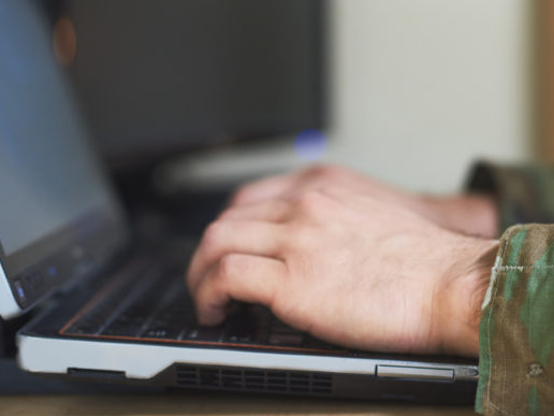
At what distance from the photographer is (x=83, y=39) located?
2.93 feet

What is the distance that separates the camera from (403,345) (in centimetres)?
48

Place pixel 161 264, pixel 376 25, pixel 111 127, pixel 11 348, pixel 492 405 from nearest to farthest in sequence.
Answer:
pixel 492 405
pixel 11 348
pixel 161 264
pixel 111 127
pixel 376 25

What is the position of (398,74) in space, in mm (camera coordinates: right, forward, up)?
(233, 1593, 255)

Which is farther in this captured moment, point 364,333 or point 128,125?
point 128,125

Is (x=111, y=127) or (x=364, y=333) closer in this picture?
(x=364, y=333)

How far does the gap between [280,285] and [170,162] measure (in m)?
0.63

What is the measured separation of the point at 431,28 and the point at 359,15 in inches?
5.5

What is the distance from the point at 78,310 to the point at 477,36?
3.96ft

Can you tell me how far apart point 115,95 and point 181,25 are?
149 millimetres

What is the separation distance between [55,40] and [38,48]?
0.08m

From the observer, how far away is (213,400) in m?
0.51

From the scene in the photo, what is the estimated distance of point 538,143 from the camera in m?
1.59

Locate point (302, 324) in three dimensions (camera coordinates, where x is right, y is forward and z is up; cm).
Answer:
(1, 49, -7)

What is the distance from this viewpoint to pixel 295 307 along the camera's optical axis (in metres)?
0.49

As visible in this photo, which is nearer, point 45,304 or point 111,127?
point 45,304

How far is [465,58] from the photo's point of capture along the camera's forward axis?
5.18 ft

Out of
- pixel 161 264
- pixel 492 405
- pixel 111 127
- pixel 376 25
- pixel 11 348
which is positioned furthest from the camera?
pixel 376 25

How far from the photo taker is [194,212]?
43.9 inches

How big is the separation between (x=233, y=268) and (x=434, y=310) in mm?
122

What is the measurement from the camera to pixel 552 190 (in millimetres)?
895

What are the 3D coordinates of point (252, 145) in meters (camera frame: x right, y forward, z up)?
(-0.04, 1.28, 0.09)

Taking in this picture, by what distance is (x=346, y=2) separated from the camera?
5.23 ft
